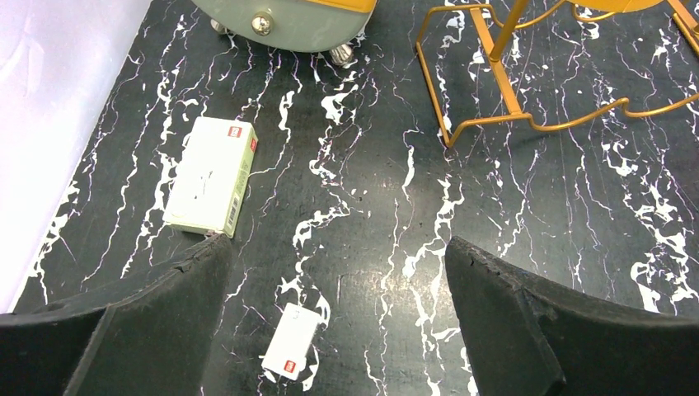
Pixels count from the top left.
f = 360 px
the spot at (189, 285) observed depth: 11 centimeters
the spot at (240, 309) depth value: 32 centimeters
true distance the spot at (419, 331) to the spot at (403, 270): 5 centimeters
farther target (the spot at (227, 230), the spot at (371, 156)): The spot at (371, 156)
